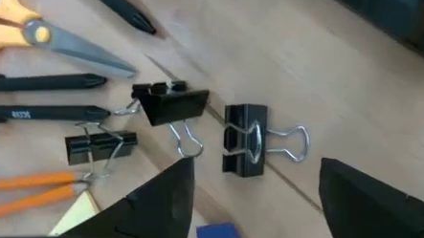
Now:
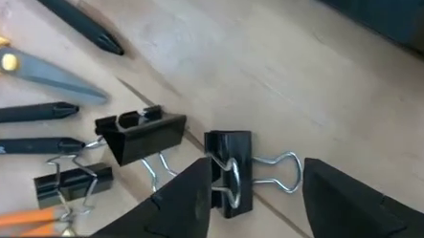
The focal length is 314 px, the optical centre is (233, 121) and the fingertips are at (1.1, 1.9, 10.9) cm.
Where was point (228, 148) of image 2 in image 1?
[248, 117]
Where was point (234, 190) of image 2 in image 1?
[254, 149]
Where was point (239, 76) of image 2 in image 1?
[260, 59]
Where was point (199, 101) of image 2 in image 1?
[222, 79]
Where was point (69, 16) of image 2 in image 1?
out of view
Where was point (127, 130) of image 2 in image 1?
[161, 95]
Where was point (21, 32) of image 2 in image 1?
[55, 7]
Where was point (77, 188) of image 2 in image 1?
[106, 147]
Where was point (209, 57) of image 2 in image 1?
[233, 41]
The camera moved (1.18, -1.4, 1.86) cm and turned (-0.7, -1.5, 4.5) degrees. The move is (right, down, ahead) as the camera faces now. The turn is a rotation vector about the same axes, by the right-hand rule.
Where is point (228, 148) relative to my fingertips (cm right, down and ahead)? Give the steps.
Match in image 1: (248, 117)
Lens distortion: small
Without the rotation = (248, 117) rotated by (0.7, 1.5, -4.5) degrees = (256, 112)
Parallax in y = 112 - 148 = -36 px
Pixels from centre = 112 - 121 = -9 px
Depth = (focal length * move down - pixels from centre * move ahead) / parallax = (314 * (-1.4) - (-9) * 1.86) / (-36) = (-439.6 - (-16.74)) / (-36) = -422.86 / (-36) = 11.7 cm
Right of the camera = (x - centre x) * depth / focal length = (228 - 233) * 11.7 / 314 = -0.2 cm
Down from the camera = (y - centre y) * depth / focal length = (148 - 121) * 11.7 / 314 = 1.0 cm
From the fingertips = (right, down, depth) - fingertips = (-0.2, 1.0, 11.7) - (1.1, 1.9, 10.9) = (-1.3, -0.9, 0.8) cm
Would closing now pinch that exact spot? maybe
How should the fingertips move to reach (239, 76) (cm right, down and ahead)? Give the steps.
Match in image 1: (260, 59)
Lens distortion: small
Without the rotation = (260, 59) rotated by (0.7, 1.5, -4.5) degrees = (263, 53)
Parallax in x = 263 - 239 = 24 px
Pixels from centre = 263 - 233 = 30 px
Depth = (focal length * move right - pixels from centre * move ahead) / parallax = (314 * 1.18 - 30 * 1.86) / 24 = (370.52 - 55.8) / 24 = 314.72 / 24 = 13.1 cm
Right of the camera = (x - centre x) * depth / focal length = (239 - 233) * 13.1 / 314 = 0.3 cm
Down from the camera = (y - centre y) * depth / focal length = (76 - 121) * 13.1 / 314 = -1.9 cm
From the fingertips = (right, down, depth) - fingertips = (0.3, -1.9, 13.1) - (1.1, 1.9, 10.9) = (-0.8, -3.8, 2.2) cm
Would closing now pinch that exact spot? no
